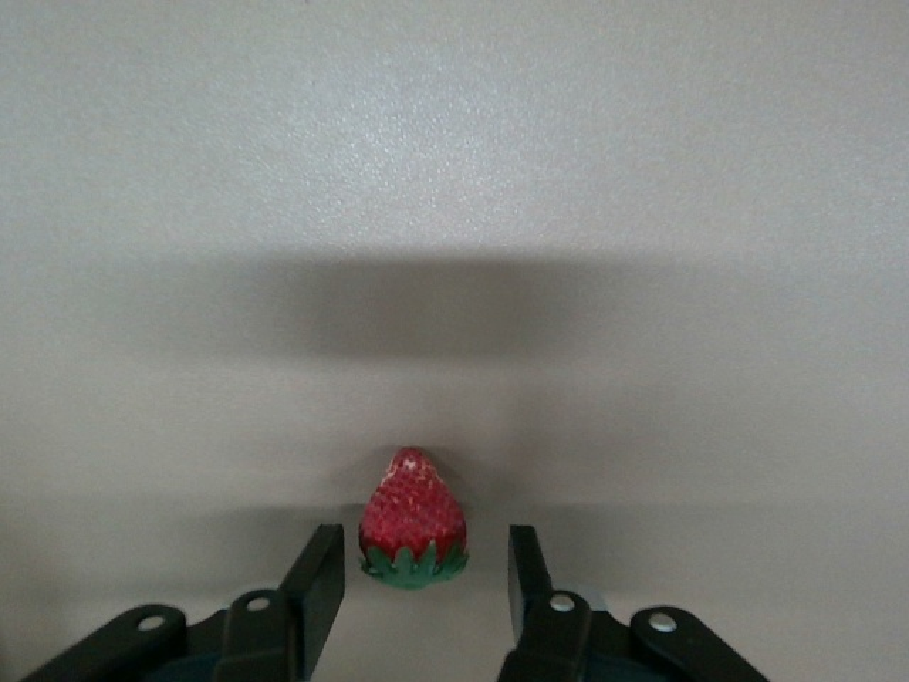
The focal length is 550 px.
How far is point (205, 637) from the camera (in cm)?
11.1
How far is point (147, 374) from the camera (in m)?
0.15
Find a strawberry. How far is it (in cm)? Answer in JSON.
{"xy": [412, 526], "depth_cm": 13.6}
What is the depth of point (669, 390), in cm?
15.9
